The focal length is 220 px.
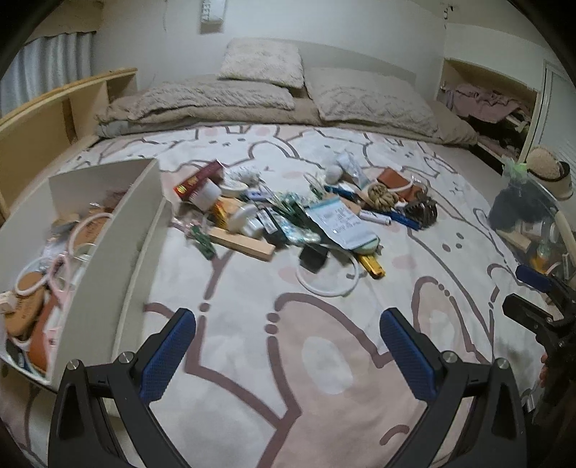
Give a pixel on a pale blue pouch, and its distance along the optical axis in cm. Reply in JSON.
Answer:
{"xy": [338, 223], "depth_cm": 30.7}

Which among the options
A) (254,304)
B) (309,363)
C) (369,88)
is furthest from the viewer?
(369,88)

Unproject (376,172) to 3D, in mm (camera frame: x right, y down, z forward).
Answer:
(233, -192, 515)

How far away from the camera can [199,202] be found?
0.307m

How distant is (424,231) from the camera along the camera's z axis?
36.1cm

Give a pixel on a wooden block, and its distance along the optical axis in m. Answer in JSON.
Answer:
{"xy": [242, 245], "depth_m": 0.286}

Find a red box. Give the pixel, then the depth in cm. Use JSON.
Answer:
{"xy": [197, 180], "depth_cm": 32.1}

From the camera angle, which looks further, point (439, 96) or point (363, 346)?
point (439, 96)

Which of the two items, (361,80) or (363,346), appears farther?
(361,80)

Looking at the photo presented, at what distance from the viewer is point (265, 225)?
315 millimetres

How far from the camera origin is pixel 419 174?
549 mm

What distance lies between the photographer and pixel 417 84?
992mm

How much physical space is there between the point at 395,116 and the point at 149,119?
3.395 ft

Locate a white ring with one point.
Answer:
(325,284)

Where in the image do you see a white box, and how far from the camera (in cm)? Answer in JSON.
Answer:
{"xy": [111, 248], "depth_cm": 15.2}

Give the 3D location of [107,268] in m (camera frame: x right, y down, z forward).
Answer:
(-0.153, 0.018, 0.144)

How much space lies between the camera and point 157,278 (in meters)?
0.249

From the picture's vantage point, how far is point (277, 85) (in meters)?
0.788

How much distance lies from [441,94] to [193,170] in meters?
1.686

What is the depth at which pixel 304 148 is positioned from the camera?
0.563 meters

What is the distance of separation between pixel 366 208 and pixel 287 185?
0.517 ft

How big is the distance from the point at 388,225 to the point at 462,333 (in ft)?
0.731
